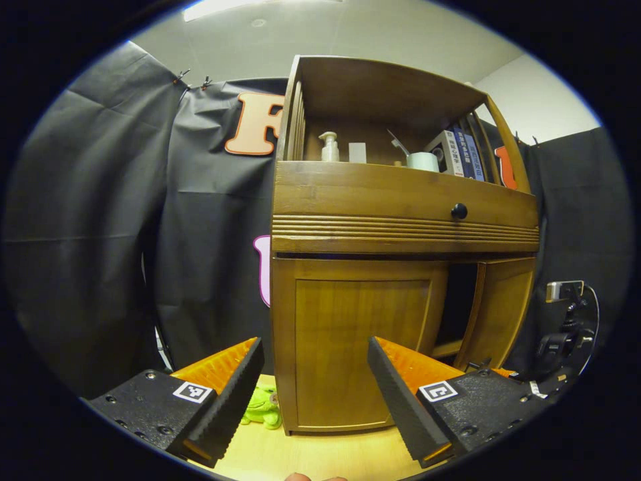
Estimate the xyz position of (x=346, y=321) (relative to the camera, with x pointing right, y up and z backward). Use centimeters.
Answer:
(3.9, -13.4, -29.3)

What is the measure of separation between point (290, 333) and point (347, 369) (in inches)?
5.18

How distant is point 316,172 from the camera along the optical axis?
280mm

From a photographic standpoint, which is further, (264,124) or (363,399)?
(264,124)

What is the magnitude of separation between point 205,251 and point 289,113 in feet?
1.422

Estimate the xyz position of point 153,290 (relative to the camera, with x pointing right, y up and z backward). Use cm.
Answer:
(-42.8, -14.6, -41.3)

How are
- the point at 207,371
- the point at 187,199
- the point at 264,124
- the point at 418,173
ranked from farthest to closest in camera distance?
1. the point at 264,124
2. the point at 187,199
3. the point at 418,173
4. the point at 207,371

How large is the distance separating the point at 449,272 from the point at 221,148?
2.384ft

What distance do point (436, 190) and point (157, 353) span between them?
0.792m

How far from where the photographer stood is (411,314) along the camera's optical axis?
0.982ft

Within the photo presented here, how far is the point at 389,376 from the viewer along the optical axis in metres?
0.091

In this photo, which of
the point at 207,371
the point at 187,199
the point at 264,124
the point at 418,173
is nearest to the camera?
the point at 207,371

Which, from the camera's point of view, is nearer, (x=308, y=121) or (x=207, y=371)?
(x=207, y=371)

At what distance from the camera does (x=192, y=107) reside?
1.812 feet

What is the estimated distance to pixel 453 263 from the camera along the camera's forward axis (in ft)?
0.964

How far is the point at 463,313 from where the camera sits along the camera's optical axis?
0.954ft

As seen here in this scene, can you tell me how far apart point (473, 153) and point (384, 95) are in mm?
354

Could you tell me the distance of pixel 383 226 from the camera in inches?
11.04

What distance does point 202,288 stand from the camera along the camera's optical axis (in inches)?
19.75

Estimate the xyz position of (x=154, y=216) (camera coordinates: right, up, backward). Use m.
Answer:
(-0.422, 0.073, -0.422)

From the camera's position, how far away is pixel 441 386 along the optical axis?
0.061m

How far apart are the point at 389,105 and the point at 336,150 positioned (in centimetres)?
32.7

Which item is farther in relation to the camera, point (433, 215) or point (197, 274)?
point (197, 274)
